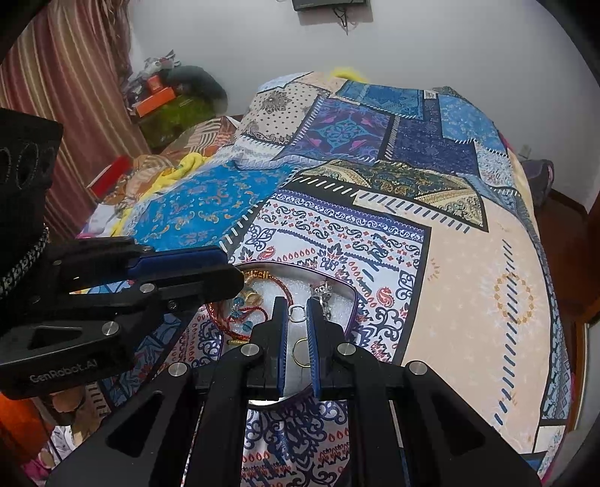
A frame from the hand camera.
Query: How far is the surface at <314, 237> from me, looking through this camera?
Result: It's about 211 millimetres away.
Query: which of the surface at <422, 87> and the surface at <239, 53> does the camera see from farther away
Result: The surface at <239, 53> sits farther back.
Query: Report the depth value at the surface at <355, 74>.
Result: About 1011 millimetres.
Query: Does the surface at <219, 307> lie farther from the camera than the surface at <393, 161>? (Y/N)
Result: N
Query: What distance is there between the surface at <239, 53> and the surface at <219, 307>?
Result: Close to 1665 millimetres.
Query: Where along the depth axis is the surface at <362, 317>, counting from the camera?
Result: About 160 millimetres from the camera.
